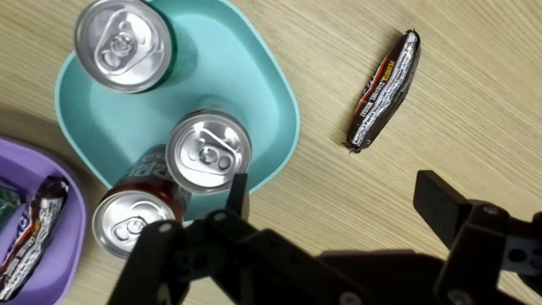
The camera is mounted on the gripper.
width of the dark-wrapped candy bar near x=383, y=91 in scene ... 4 centimetres
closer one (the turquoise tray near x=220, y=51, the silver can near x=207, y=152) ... the silver can
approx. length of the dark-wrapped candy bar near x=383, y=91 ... 12 centimetres
